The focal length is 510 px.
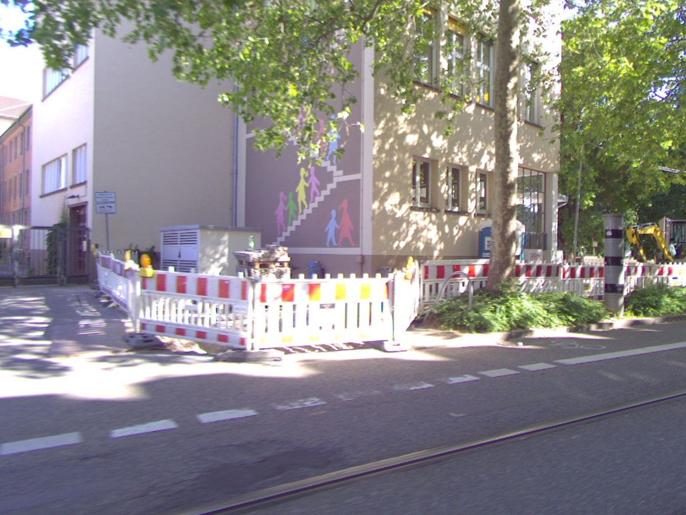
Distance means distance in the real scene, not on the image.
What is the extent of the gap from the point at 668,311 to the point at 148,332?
37.5ft

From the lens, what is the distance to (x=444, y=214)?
16.8m

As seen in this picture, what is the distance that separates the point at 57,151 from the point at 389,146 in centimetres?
1338

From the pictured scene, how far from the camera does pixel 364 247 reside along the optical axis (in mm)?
14537

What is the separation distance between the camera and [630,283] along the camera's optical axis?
12.9 m

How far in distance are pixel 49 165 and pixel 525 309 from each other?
19872mm

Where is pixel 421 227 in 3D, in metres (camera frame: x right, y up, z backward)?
(2.46, 0.92, -15.90)

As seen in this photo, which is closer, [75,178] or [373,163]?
[373,163]

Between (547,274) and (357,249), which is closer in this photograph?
(547,274)

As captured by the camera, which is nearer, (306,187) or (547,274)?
(547,274)

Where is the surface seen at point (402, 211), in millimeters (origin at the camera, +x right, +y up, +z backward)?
(1798, 1353, -15337)

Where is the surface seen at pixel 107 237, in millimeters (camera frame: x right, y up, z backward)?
(-7877, 638, -17014)

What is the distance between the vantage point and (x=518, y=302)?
9471mm

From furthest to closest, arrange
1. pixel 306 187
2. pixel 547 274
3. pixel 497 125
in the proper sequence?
pixel 306 187, pixel 547 274, pixel 497 125

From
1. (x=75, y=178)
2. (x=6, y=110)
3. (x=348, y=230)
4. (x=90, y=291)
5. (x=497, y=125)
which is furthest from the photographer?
(x=6, y=110)

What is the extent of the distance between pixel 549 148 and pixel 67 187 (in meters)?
19.3

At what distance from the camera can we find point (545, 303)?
33.3ft

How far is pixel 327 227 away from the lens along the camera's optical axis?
51.8 feet

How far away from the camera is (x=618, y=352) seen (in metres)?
7.55

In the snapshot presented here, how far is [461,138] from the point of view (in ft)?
56.6

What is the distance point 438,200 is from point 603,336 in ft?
27.1

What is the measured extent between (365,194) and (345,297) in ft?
23.7

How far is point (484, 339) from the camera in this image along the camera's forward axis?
8619 millimetres
